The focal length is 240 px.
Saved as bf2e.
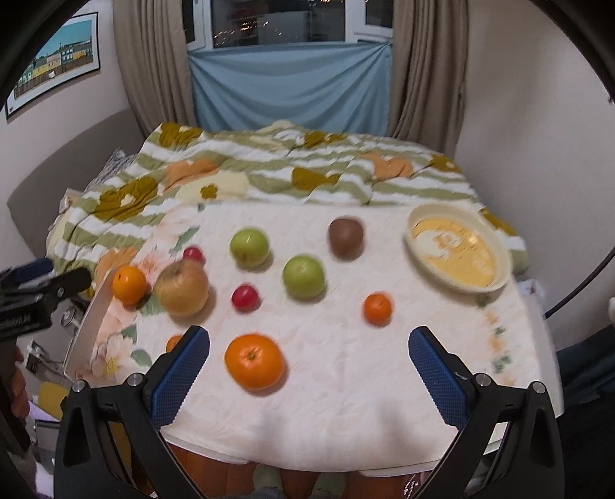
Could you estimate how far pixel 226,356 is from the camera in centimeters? Roughly 20.7 cm.
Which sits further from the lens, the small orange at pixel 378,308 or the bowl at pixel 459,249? The bowl lies farther out.
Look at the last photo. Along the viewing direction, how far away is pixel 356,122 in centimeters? The camera is 134.7 cm from pixel 356,122.
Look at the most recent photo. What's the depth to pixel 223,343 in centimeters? Around 24.7 cm.
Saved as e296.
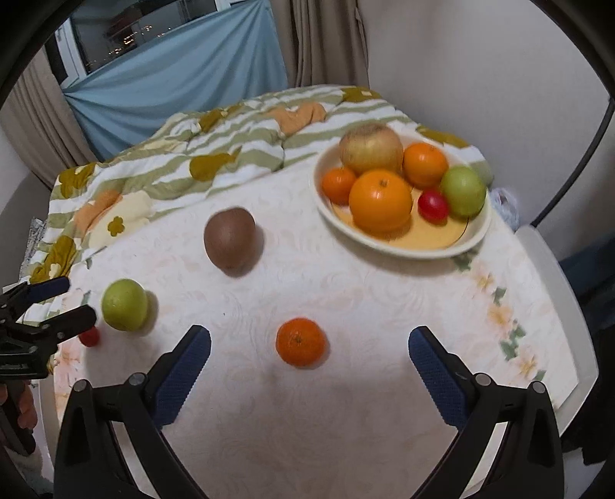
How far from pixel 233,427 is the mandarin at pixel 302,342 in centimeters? I get 9.3 cm.
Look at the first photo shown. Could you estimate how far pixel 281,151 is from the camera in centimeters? It's 100.4 cm away.
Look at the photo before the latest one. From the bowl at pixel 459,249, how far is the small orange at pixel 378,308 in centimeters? Around 20.5 cm, point to point.
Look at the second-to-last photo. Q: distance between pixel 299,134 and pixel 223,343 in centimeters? It comes to 112.8 cm.
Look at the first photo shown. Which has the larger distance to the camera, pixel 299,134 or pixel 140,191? It's pixel 299,134.
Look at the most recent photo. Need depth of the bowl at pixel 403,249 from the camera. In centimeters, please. I'd say 17.0 cm.
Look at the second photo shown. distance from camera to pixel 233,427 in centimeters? Roughly 14.5 cm.
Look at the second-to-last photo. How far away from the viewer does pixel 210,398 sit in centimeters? Roughly 20.3 cm from the viewpoint.
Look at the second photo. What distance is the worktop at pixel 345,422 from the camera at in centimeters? Maybe 14.1 cm.
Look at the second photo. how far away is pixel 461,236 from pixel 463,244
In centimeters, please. Approximately 3.9 cm.
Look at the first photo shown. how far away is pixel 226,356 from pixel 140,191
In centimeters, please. Approximately 95.6 cm.
